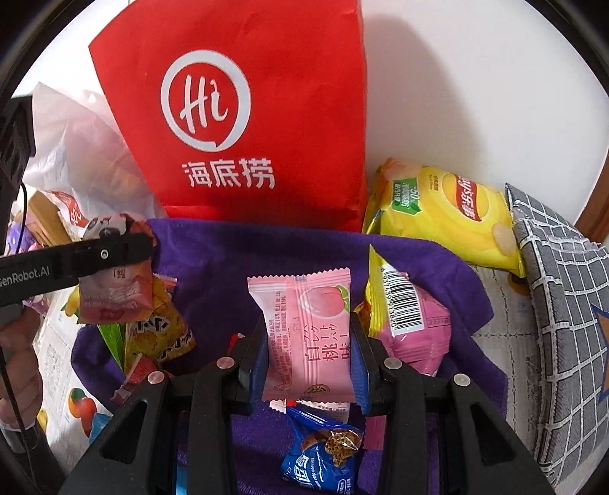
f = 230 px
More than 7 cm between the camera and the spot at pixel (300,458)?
yes
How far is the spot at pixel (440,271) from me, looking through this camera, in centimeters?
It's 15.7 cm away.
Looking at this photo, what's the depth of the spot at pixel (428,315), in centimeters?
It's 10.3 cm away.
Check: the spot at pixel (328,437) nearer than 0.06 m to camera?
no
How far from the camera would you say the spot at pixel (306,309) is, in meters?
0.108 m or so.
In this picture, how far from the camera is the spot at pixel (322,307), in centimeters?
Looks like 10.9 cm.
